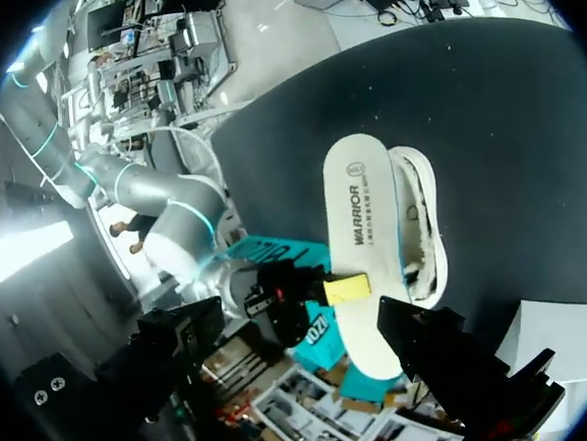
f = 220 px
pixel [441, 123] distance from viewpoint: 7.6 in
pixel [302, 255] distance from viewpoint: 18.0 in
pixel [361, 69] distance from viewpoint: 8.9 in
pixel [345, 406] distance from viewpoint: 50.8 in
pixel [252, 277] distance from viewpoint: 9.5 in
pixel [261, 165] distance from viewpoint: 19.5 in
